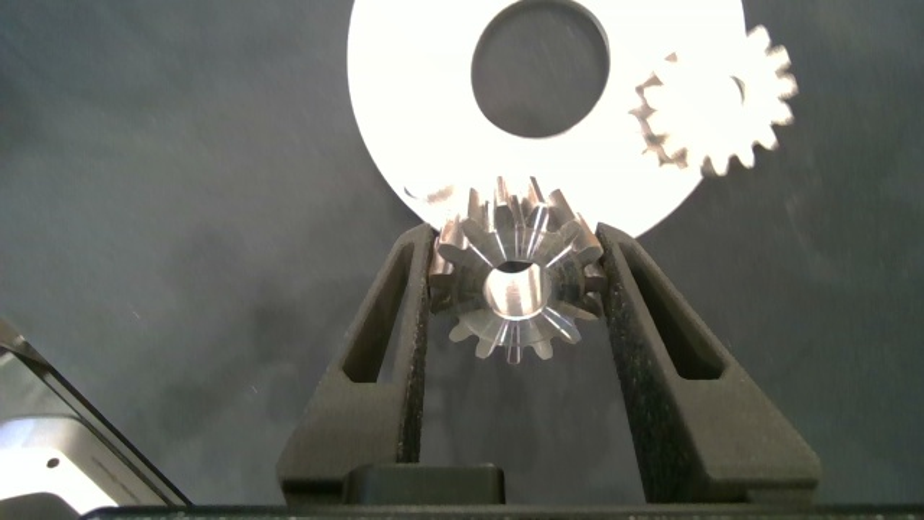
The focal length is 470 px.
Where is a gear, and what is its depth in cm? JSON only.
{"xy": [514, 269], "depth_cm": 11.4}
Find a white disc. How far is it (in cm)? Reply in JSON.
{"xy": [438, 146], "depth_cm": 17.0}
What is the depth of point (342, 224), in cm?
19.1
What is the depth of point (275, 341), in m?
0.205
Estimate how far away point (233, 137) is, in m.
0.188
